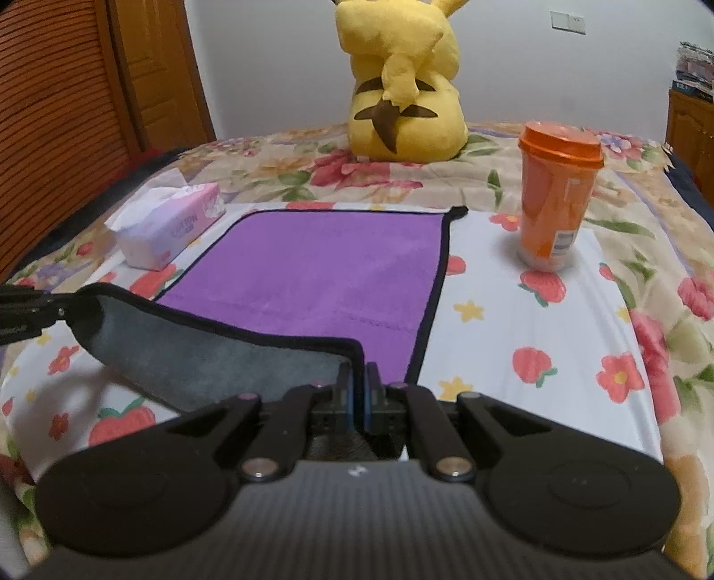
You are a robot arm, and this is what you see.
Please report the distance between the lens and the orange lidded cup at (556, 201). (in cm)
24.3
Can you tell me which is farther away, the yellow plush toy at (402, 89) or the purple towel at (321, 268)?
yellow plush toy
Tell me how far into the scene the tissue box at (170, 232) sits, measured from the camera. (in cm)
38.5
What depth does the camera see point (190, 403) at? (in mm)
185
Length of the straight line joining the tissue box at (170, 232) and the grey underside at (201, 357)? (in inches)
11.3
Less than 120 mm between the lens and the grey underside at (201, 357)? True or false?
false
